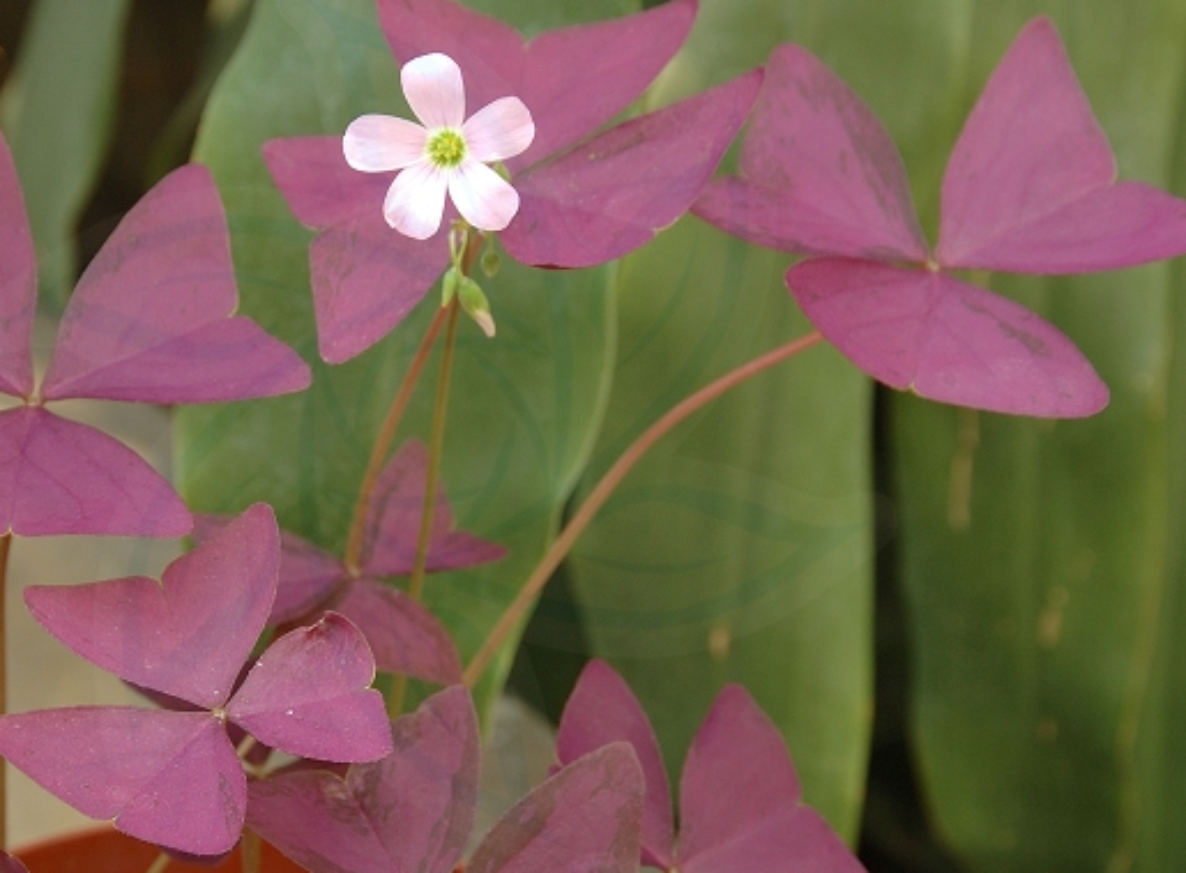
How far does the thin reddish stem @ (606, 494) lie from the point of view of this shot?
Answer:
279 mm.
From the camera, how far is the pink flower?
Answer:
233 mm.
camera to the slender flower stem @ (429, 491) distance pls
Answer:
261 mm.
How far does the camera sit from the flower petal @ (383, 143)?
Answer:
233 mm.
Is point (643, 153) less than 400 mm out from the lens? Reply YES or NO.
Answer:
YES.
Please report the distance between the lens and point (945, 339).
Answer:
246 mm.
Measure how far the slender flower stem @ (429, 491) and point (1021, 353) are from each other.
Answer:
85 mm.
